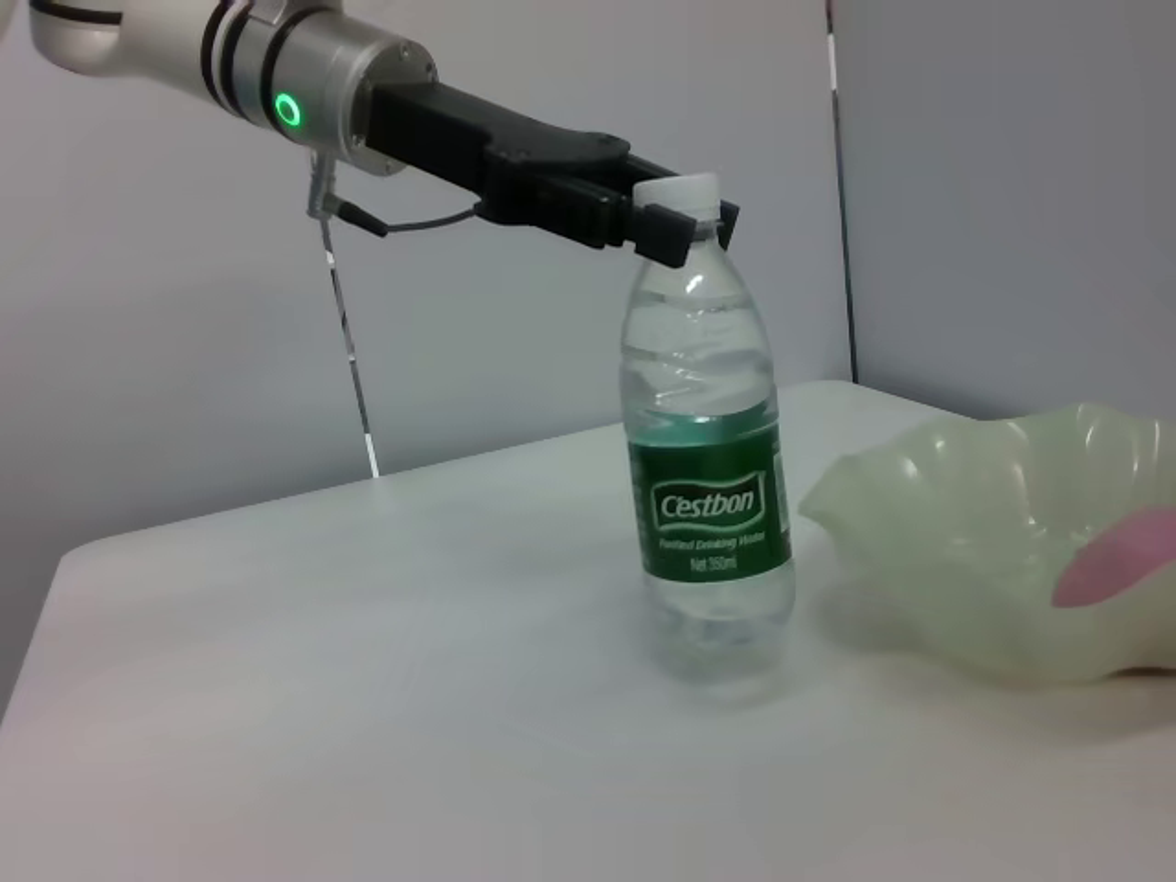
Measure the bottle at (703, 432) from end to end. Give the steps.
Physical size ≈ 19.9 cm
Edge pixels: (675, 179), (730, 672)
Size in pixels = sqrt((730 - 675)^2 + (672 - 179)^2) = 496 px
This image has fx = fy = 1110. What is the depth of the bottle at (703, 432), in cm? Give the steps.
Depth = focal length * physical size / size in pixels = 1110 * 19.9 / 496 = 44.5 cm
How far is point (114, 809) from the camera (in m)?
0.430
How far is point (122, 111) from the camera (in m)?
0.740
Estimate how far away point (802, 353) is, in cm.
92.7
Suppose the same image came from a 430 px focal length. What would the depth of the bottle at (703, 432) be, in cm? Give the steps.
Depth = focal length * physical size / size in pixels = 430 * 19.9 / 496 = 17.3 cm
